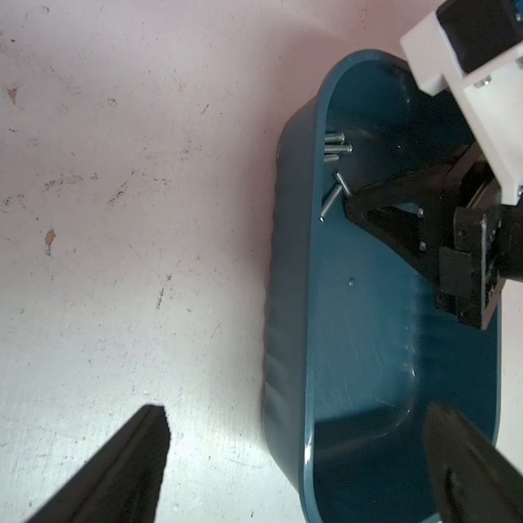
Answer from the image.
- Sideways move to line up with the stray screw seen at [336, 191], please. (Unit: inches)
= 1.2 right
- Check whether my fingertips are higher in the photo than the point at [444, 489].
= yes
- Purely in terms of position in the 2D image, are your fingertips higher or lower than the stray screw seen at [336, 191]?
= lower
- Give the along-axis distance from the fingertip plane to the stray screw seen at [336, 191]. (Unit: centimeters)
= 16.8
